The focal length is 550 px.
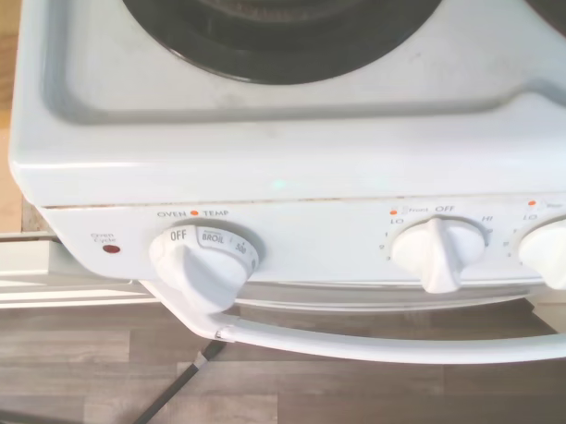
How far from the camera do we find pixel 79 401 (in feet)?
3.791

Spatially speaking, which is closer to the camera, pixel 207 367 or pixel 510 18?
pixel 510 18

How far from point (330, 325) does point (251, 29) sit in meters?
0.953

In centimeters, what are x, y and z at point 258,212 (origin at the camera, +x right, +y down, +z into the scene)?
(-1.3, 0.0, 29.1)

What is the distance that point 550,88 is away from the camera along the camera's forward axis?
0.889 feet

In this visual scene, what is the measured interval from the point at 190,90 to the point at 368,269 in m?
0.151

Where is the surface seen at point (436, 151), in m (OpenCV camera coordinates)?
(0.072, -0.028, 0.258)

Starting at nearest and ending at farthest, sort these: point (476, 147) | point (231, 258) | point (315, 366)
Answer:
point (476, 147) → point (231, 258) → point (315, 366)

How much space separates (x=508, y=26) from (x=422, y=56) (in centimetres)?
4.6

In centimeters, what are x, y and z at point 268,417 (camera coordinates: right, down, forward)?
(-2.9, 41.9, 113.0)

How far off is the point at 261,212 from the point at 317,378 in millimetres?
916

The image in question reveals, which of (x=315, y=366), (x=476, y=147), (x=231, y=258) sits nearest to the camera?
(x=476, y=147)

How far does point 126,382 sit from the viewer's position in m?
1.157

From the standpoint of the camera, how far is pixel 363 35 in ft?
0.891

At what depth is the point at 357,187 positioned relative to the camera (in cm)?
27.4

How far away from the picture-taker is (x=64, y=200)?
0.282m

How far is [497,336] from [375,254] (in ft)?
3.058

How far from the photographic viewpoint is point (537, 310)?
3.529 ft

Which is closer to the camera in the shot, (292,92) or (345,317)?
(292,92)

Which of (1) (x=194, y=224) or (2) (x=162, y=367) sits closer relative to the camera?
(1) (x=194, y=224)

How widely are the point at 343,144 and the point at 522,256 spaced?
0.131 metres

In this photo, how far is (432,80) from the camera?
273 mm

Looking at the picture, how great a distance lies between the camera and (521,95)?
263mm
